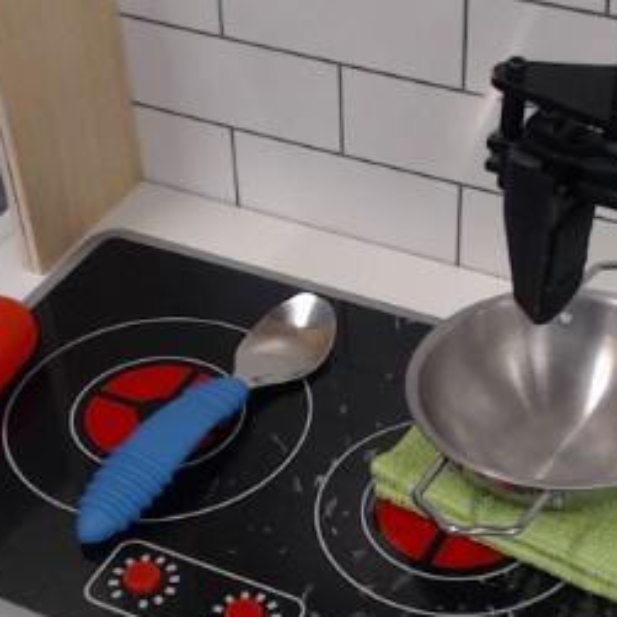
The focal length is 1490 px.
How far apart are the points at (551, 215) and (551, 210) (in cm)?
0.2
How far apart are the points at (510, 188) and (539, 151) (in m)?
0.013
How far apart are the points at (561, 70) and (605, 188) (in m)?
0.033
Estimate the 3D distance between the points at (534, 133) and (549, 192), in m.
0.017
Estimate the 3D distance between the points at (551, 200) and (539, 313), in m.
0.037
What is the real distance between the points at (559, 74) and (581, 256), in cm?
5.7
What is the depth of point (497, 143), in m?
0.400
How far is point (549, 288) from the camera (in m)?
0.414
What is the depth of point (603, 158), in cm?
39.2
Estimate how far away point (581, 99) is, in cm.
37.8
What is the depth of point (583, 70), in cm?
38.9
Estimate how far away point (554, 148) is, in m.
0.388
